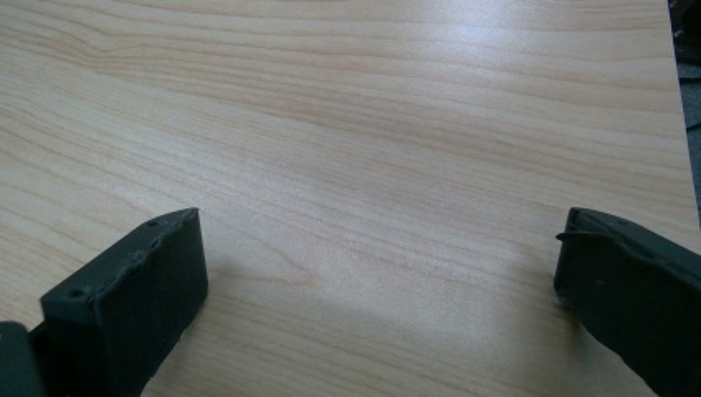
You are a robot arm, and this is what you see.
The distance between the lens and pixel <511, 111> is 137 mm.
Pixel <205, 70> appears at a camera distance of 152 mm.
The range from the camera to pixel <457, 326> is 106 mm.
